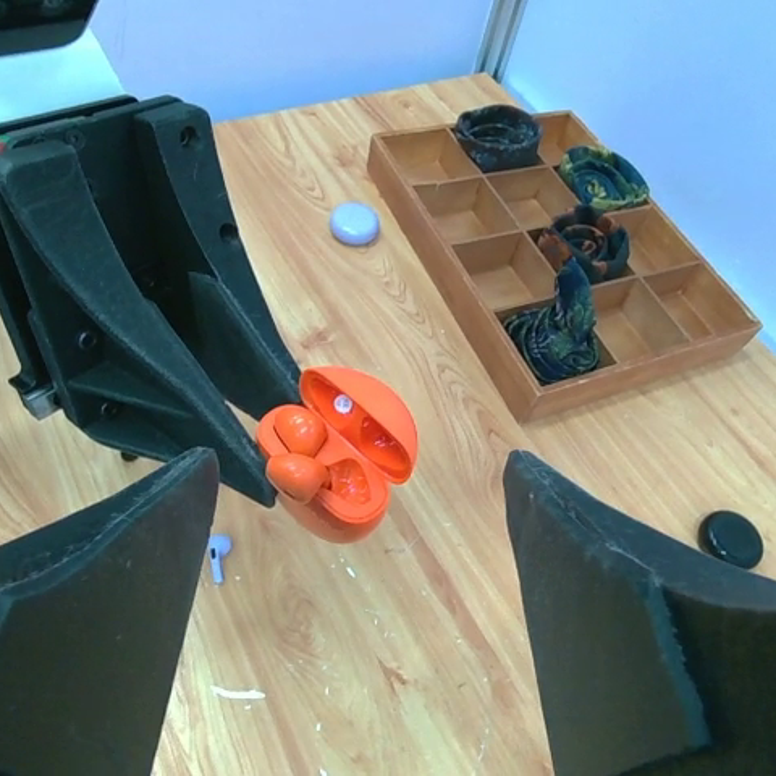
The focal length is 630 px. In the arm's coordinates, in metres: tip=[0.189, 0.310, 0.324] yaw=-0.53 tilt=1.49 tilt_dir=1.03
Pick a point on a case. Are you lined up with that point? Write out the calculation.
Case: at (348, 471)
Spot straight below the gripper: (339, 537)
Error right in the picture ≈ 0.001 m
Error up in the picture ≈ 0.018 m
Picture right, in the arm's axes = (cos(yaw), sin(yaw)) = (cos(-0.53), sin(-0.53)) = (0.863, -0.506)
Picture up, in the arm's axes = (-sin(yaw), cos(yaw)) = (0.506, 0.863)
Move = error right × picture right + error up × picture up = 0.001 × (0.863, -0.506) + 0.018 × (0.506, 0.863) = (0.010, 0.015) m
New position = tip + move = (0.189, 0.310) + (0.010, 0.015) = (0.199, 0.325) m
Length of the move = √(0.010² + 0.015²) = 0.018 m
Lined up (within 0.02 m)? 0.018 < 0.02, so yes
